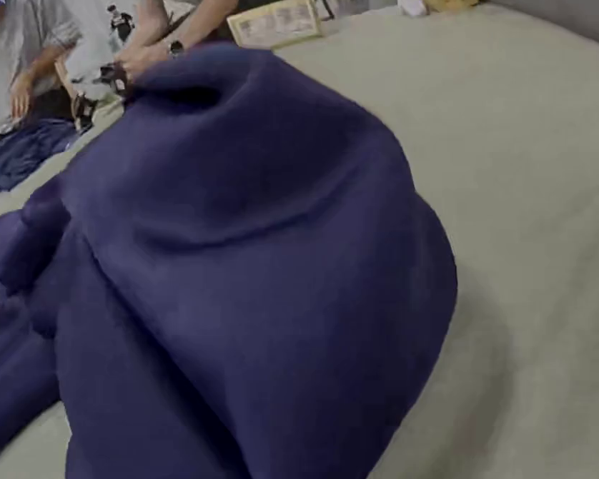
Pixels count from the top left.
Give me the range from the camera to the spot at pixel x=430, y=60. 412 millimetres, roughly.
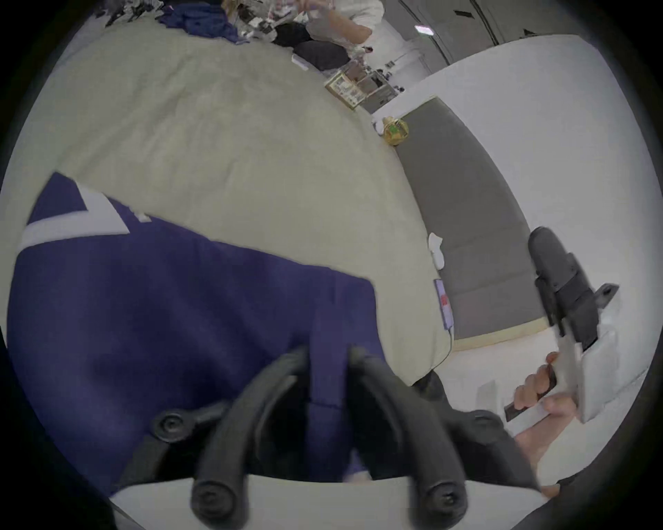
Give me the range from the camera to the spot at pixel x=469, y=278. 566 millimetres, roughly.
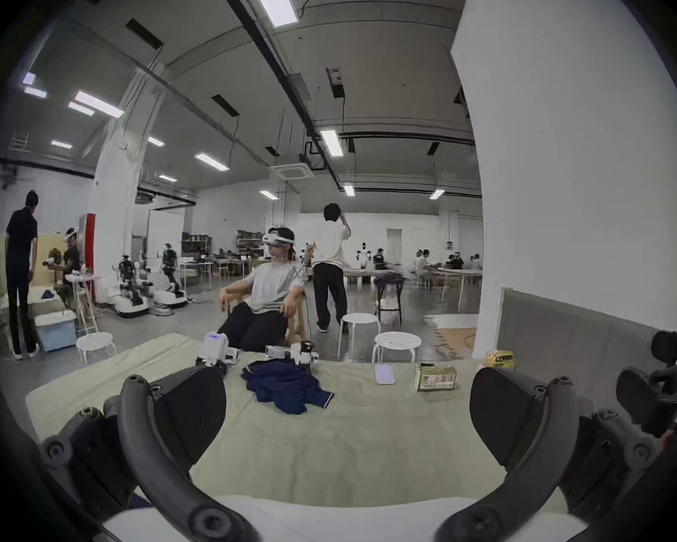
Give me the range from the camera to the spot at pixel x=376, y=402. 670 millimetres, roughly.
